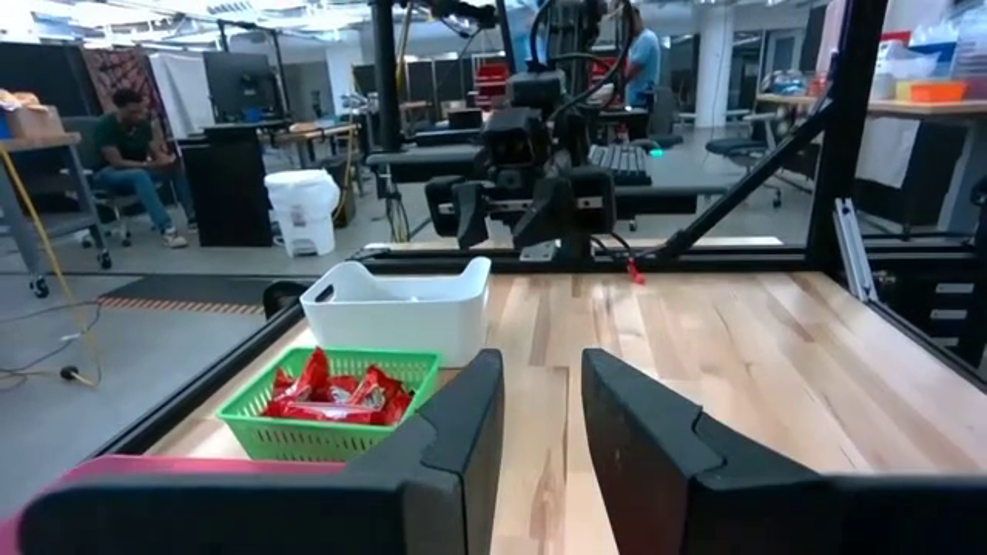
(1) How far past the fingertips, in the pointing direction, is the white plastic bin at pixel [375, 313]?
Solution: 36.5cm.
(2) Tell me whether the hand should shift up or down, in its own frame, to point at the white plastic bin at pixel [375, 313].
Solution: Down.
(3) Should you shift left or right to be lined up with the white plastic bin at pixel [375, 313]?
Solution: Left.
